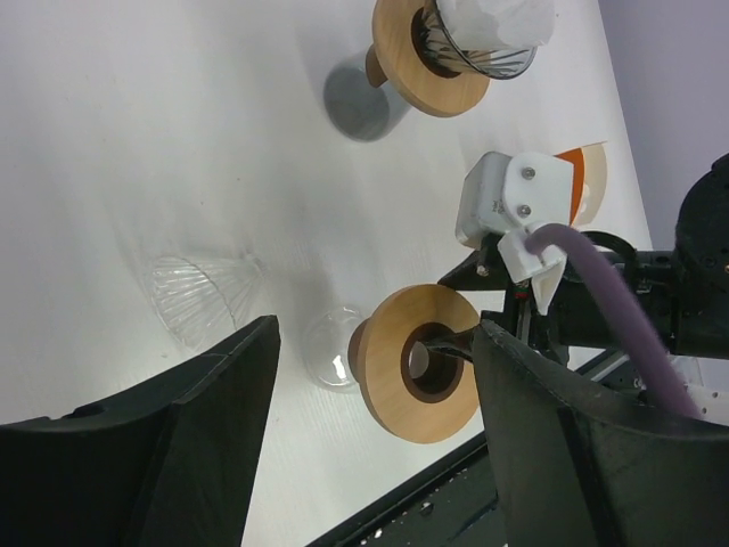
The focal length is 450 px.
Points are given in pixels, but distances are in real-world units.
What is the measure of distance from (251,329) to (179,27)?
38.3 cm

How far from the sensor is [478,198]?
0.649 ft

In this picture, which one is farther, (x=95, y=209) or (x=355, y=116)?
(x=355, y=116)

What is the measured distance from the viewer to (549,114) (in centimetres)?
66.8

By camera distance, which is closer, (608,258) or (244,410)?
(244,410)

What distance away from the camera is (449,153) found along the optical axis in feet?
1.823

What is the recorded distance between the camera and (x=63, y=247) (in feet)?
1.116

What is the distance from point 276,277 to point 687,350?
32.6 centimetres

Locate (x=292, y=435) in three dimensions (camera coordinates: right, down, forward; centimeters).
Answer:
(-7.5, 15.5, 42.5)

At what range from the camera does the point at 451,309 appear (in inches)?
13.80

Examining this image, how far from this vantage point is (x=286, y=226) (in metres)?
0.437

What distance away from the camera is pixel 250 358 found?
11.8 centimetres

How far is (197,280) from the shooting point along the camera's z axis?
390 mm

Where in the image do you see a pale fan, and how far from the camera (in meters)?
[590,171], 0.488 meters

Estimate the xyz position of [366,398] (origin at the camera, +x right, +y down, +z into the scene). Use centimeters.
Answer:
(-0.3, 8.7, 31.1)

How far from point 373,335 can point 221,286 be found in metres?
0.165

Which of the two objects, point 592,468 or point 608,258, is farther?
point 608,258

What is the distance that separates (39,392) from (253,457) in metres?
0.296
